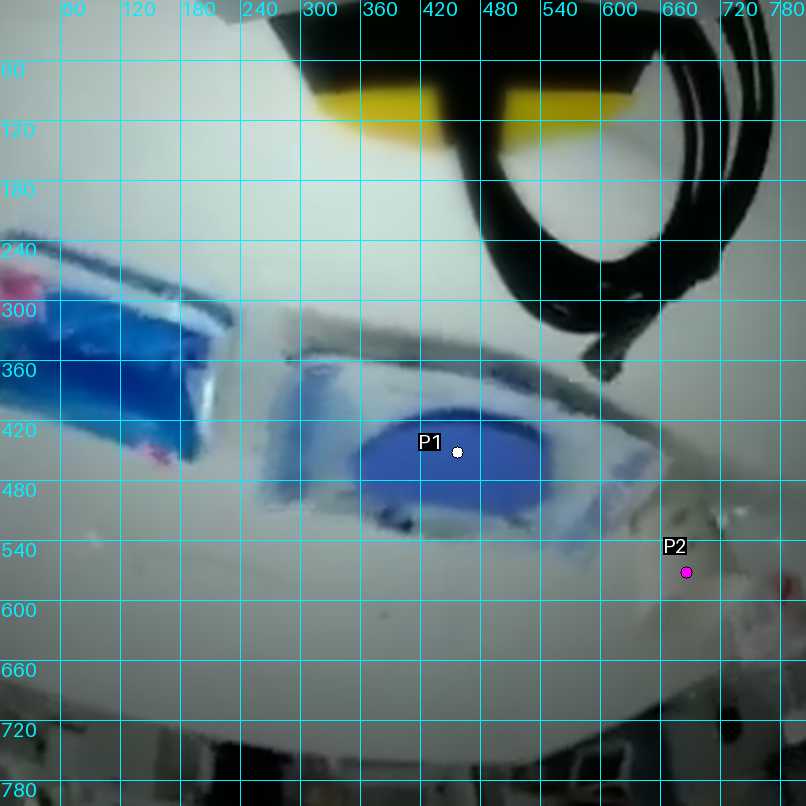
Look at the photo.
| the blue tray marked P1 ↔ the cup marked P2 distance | 14 cm |
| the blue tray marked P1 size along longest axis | 10 cm |
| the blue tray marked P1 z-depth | 28 cm |
